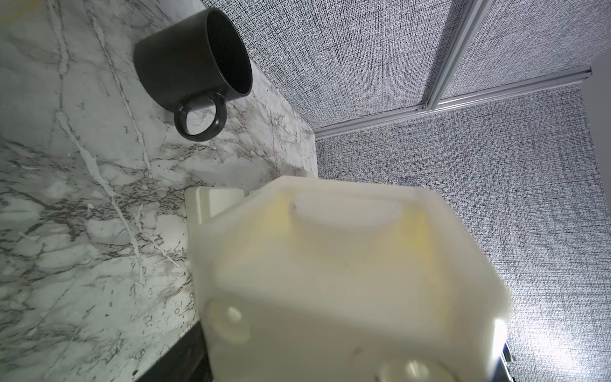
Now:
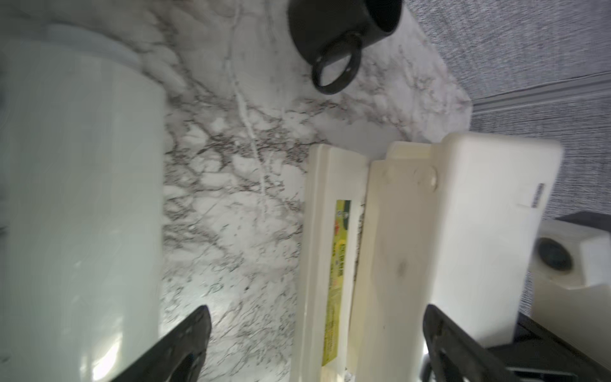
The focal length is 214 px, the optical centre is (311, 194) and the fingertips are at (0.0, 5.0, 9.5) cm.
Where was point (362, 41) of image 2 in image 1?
[224, 99]
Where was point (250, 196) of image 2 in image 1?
[121, 263]
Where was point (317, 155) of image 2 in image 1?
[196, 198]
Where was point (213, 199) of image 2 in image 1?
[64, 282]
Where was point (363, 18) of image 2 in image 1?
[221, 81]
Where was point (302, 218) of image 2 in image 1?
[190, 265]
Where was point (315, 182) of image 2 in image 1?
[198, 225]
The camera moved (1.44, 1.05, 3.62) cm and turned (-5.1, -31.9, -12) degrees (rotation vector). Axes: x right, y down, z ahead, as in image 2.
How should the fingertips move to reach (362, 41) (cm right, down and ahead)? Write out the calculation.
In image 1: (224, 99)
Lens distortion: small, but non-square pixels can throw off triangulation
Depth by eye ≈ 20.7 cm
Right of the camera ≈ 4.9 cm
Down from the camera ≈ -13.9 cm
Offset = (right, down, depth) − fingertips = (4.9, -13.9, 20.7) − (0.0, 5.0, 9.5) = (4.9, -18.9, 11.2) cm
If I closed now, would that point be between the fingertips? no
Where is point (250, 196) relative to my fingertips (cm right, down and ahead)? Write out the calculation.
In image 1: (121, 263)
Lens distortion: small
Without the rotation = (121, 263) rotated by (5.1, 31.9, 12) degrees = (270, 208)
Disparity in x = 270 − 250 = 20 px
Pixels from centre = 270 − 311 = -41 px
Depth = (focal length × move right − pixels from centre × move ahead) ÷ disparity = (214 × 1.44 − (-41) × 3.62) ÷ 20 = (308.16 − (-148.42)) ÷ 20 = 456.58 ÷ 20 = 22.8 cm
Right of the camera = (x − centre x) × depth ÷ focal length = (250 − 311) × 22.8 ÷ 214 = -6.5 cm
Down from the camera = (y − centre y) × depth ÷ focal length = (196 − 194) × 22.8 ÷ 214 = 0.2 cm
Offset = (right, down, depth) − fingertips = (-6.5, 0.2, 22.8) − (0.0, 5.0, 9.5) = (-6.5, -4.8, 13.3) cm
If I closed now, would that point be between the fingertips? no
